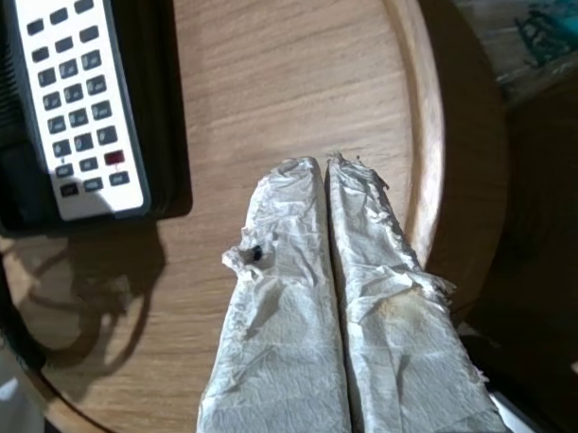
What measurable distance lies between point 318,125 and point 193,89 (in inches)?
3.57

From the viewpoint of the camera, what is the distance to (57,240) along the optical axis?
440 mm

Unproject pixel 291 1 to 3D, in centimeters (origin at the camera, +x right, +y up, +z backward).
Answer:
(0.1, 11.7, -32.9)

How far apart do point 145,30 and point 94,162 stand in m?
0.085

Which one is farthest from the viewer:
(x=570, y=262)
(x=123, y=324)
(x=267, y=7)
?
(x=570, y=262)

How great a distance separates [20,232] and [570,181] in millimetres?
683

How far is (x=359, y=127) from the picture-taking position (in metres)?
0.315

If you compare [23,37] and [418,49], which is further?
[23,37]

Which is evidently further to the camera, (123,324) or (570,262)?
(570,262)

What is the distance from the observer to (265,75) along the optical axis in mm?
342

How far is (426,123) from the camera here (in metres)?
0.291

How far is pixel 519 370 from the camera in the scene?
2.822 ft

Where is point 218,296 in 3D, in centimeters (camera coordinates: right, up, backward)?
(-4.3, -4.8, -36.6)

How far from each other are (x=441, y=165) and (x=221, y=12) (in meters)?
0.161

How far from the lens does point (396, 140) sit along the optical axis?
0.998 feet

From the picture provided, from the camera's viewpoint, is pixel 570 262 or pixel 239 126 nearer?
pixel 239 126

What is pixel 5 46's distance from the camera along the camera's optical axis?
38.6 centimetres

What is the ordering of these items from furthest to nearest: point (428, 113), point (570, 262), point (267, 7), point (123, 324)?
1. point (570, 262)
2. point (123, 324)
3. point (267, 7)
4. point (428, 113)

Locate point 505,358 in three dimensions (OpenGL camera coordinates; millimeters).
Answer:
(306, -202, -868)

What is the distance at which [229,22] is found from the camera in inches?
13.83

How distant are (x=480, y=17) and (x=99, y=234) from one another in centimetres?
52.4

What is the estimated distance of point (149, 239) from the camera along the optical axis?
1.294ft

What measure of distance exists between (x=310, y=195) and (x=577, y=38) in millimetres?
669
